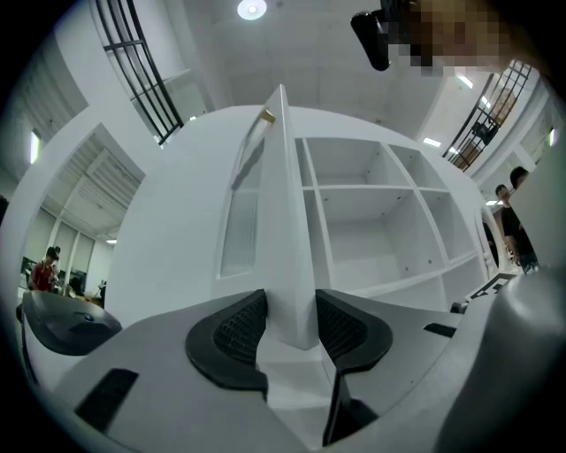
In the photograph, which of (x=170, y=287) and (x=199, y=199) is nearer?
(x=170, y=287)

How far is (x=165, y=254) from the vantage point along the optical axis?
566mm

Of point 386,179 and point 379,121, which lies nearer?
point 386,179

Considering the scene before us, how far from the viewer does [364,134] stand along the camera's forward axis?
955 millimetres

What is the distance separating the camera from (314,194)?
0.40 m

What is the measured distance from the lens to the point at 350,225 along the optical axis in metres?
0.59

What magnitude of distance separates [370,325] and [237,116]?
75.16 inches

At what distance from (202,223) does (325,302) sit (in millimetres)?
722

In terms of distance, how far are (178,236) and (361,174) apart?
1.10m

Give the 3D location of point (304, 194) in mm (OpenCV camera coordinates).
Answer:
(59, -100, 410)

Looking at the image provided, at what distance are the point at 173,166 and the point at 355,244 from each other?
4.832ft

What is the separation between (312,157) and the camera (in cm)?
61.6

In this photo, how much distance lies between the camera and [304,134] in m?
0.94

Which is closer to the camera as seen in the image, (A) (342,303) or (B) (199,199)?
(A) (342,303)

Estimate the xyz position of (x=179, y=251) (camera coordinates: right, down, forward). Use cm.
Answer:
(-53.8, 13.2, 56.8)

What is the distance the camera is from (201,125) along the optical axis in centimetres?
129.6

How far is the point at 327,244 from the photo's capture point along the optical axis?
0.32 m

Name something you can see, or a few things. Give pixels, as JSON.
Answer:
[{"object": "white glass-panelled cabinet door", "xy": [288, 220]}]
